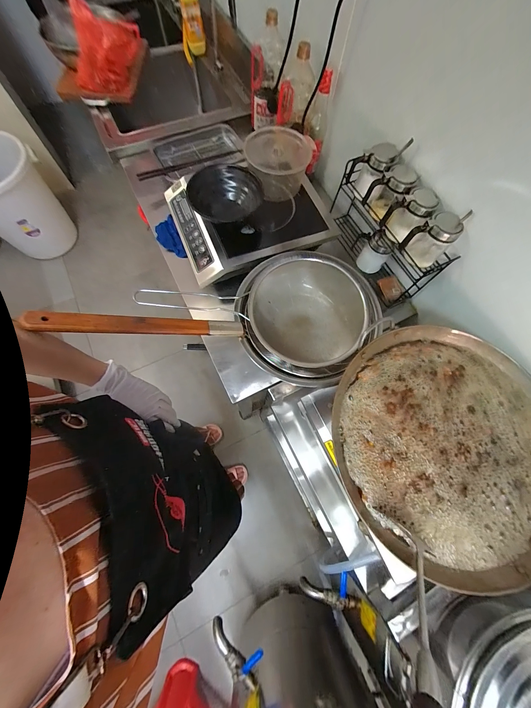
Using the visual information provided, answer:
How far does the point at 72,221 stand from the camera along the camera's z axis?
5.781 feet

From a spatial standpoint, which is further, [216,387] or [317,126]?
[216,387]

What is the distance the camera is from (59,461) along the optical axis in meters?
0.233

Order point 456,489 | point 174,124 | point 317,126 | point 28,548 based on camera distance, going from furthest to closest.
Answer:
point 174,124
point 317,126
point 456,489
point 28,548

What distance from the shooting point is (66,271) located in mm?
1628

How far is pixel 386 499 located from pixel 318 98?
3.413 feet

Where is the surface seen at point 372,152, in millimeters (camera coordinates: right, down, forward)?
(264, -497, 629)

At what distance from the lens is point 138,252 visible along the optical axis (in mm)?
1644

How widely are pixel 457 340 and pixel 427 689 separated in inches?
21.79

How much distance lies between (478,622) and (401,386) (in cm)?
50.9

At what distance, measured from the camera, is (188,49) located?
3.962 feet

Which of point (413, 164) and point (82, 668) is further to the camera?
point (413, 164)

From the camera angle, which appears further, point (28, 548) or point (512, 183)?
point (512, 183)

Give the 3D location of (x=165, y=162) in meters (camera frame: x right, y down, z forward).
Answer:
(-0.369, -0.707, 0.941)

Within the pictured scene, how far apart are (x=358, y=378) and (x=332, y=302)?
25.2 centimetres

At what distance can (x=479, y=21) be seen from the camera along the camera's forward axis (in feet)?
1.774

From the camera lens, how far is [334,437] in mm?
506

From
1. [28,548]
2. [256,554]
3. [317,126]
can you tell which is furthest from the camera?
[256,554]

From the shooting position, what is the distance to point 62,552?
0.193 meters

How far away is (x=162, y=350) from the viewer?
55.44 inches

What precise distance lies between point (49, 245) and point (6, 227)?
0.193 meters

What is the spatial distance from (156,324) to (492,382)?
0.711m

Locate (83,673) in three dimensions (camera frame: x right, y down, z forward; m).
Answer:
(-0.128, 0.224, 0.179)
